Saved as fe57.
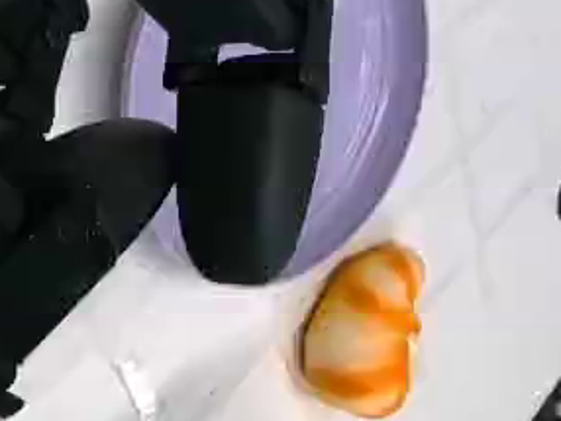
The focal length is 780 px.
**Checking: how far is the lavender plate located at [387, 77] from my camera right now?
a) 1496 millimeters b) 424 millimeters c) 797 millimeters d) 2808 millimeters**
b

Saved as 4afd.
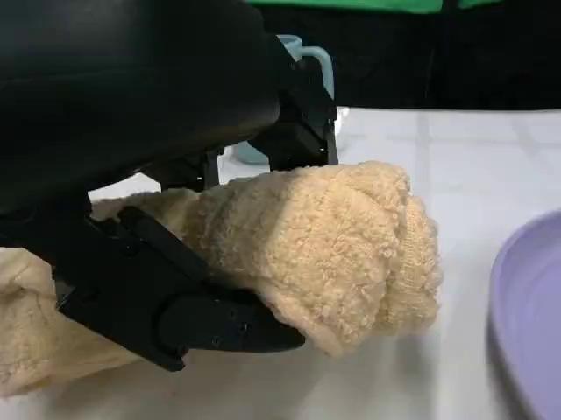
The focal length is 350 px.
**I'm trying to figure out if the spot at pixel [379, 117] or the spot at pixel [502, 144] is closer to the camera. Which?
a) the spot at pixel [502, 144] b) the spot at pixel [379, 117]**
a

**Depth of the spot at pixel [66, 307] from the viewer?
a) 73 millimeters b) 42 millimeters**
a

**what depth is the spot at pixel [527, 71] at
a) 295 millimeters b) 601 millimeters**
b

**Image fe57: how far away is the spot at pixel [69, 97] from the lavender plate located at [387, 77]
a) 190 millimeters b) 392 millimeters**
a

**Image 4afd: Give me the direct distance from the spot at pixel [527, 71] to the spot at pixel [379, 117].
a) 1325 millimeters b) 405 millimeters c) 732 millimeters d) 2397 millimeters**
b

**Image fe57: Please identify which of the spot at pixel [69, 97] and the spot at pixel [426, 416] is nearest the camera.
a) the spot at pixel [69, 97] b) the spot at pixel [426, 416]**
a

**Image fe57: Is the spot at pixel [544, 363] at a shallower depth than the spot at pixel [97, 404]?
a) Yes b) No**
b

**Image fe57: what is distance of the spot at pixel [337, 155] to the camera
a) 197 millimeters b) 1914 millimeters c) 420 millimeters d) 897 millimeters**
c

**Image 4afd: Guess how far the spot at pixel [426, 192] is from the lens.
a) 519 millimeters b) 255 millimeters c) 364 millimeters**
b

